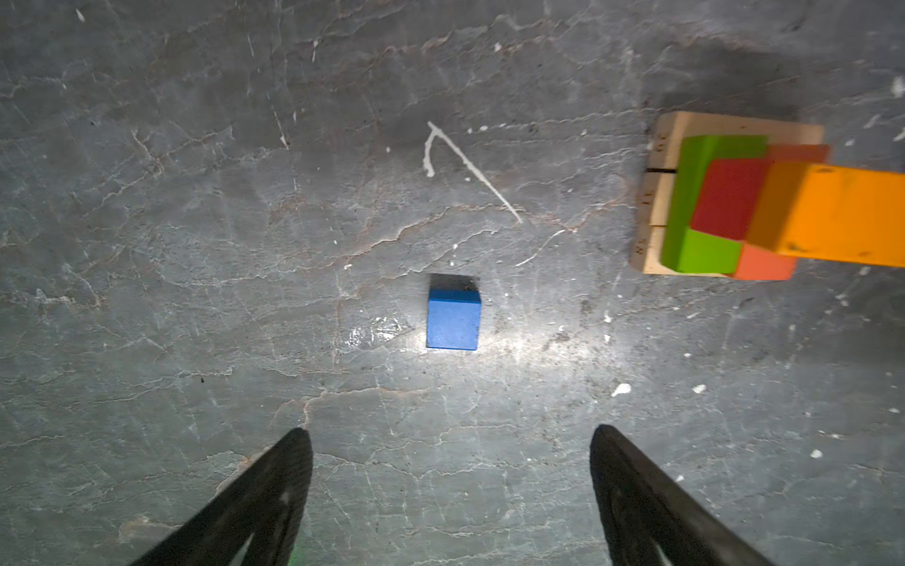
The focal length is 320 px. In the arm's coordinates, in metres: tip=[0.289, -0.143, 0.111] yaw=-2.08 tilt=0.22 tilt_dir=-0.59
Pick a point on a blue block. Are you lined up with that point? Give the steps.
Blue block: at (454, 307)
Where the gripper would land: (446, 324)
Offset right in the picture ≈ 0.004 m
Offset up in the picture ≈ 0.009 m
Picture right, in the arm's axes = (cos(yaw), sin(yaw)) = (cos(-2.08), sin(-2.08)) = (-0.487, -0.873)
Picture up, in the arm's axes = (-sin(yaw), cos(yaw)) = (0.873, -0.487)
Move = offset right × picture right + offset up × picture up = 0.004 × (-0.487, -0.873) + 0.009 × (0.873, -0.487) = (0.006, -0.008) m
New position = tip + move = (0.289, -0.143) + (0.006, -0.008) = (0.295, -0.151) m
Distance to move = √(0.006² + (-0.008)²) = 0.010 m
Lined up (within 0.02 m)? 0.010 < 0.02, so yes
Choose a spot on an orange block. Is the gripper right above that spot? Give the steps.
Orange block: at (827, 213)
Where the gripper would land: (446, 324)
Offset right in the picture ≈ 0.126 m
Offset up in the picture ≈ 0.062 m
Picture right, in the arm's axes = (cos(yaw), sin(yaw)) = (cos(-2.08), sin(-2.08)) = (-0.487, -0.873)
Picture up, in the arm's axes = (-sin(yaw), cos(yaw)) = (0.873, -0.487)
Move = offset right × picture right + offset up × picture up = 0.126 × (-0.487, -0.873) + 0.062 × (0.873, -0.487) = (-0.007, -0.140) m
New position = tip + move = (0.289, -0.143) + (-0.007, -0.140) = (0.282, -0.283) m
Distance to move = √((-0.007)² + (-0.140)²) = 0.140 m
Lined up (within 0.02 m)? 0.140 ≥ 0.02, so no
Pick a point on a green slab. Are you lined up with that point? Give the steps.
Green slab: at (695, 252)
Where the gripper would land: (446, 324)
Offset right in the picture ≈ 0.122 m
Offset up in the picture ≈ 0.040 m
Picture right, in the arm's axes = (cos(yaw), sin(yaw)) = (cos(-2.08), sin(-2.08)) = (-0.487, -0.873)
Picture up, in the arm's axes = (-sin(yaw), cos(yaw)) = (0.873, -0.487)
Move = offset right × picture right + offset up × picture up = 0.122 × (-0.487, -0.873) + 0.040 × (0.873, -0.487) = (-0.024, -0.126) m
New position = tip + move = (0.289, -0.143) + (-0.024, -0.126) = (0.265, -0.269) m
Distance to move = √((-0.024)² + (-0.126)²) = 0.128 m
Lined up (within 0.02 m)? 0.128 ≥ 0.02, so no
